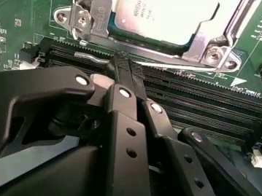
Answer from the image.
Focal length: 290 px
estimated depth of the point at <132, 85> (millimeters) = 132
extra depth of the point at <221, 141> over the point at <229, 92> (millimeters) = 26
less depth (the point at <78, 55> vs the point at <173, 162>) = point at <173, 162>
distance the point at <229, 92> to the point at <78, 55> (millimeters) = 88
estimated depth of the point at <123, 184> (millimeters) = 70
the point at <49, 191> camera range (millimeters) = 66
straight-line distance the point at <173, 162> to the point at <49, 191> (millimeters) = 41
